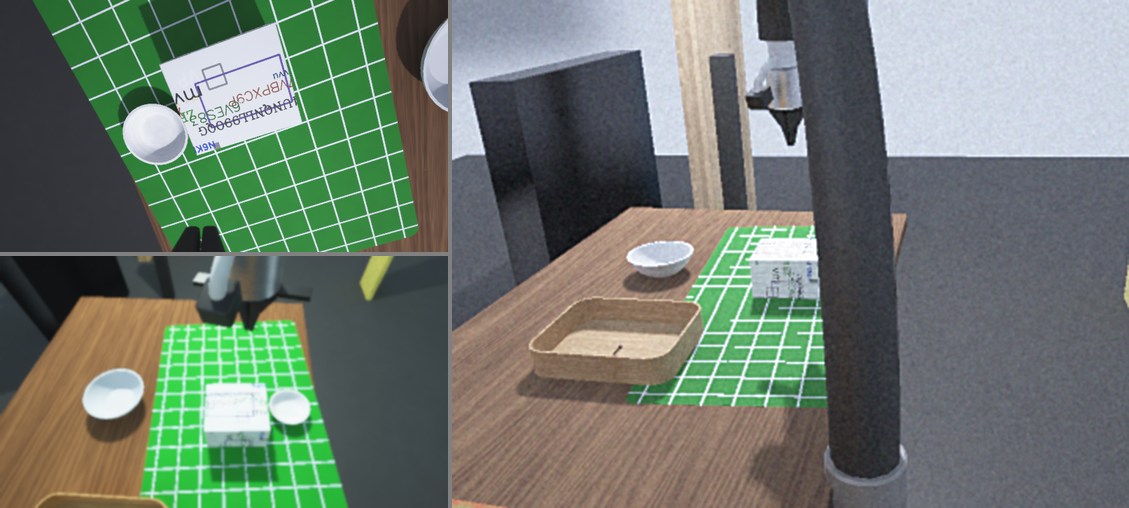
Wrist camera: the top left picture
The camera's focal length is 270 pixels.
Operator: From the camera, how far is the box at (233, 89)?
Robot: About 257 millimetres
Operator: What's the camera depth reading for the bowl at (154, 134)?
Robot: About 344 millimetres
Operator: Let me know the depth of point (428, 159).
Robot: About 352 millimetres
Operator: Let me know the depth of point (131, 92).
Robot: About 331 millimetres
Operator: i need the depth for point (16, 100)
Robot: About 1289 millimetres
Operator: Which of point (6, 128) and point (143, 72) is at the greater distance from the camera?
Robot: Point (6, 128)
